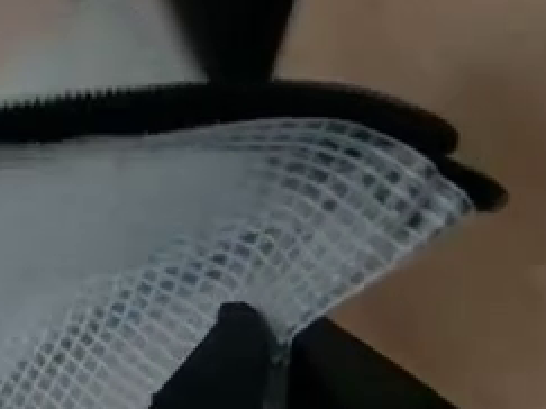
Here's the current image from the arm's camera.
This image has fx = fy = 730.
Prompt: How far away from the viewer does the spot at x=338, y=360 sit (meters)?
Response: 0.08

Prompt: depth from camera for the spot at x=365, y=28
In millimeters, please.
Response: 266

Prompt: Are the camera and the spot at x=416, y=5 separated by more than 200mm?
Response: Yes

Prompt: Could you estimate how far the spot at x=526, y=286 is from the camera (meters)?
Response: 0.20

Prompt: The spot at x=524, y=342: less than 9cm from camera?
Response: No

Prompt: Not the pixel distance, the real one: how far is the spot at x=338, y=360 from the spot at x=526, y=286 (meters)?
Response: 0.13

